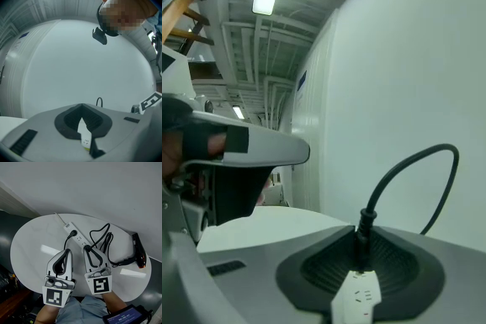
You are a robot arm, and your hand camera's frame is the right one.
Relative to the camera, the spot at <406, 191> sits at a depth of 24.2 centimetres.
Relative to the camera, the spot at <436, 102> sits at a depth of 17.1 centimetres.
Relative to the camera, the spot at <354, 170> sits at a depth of 45.8 centimetres.
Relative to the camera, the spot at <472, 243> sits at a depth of 9.3 centimetres.
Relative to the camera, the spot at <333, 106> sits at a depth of 68.4 centimetres.
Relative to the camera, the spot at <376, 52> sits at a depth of 36.5 centimetres.
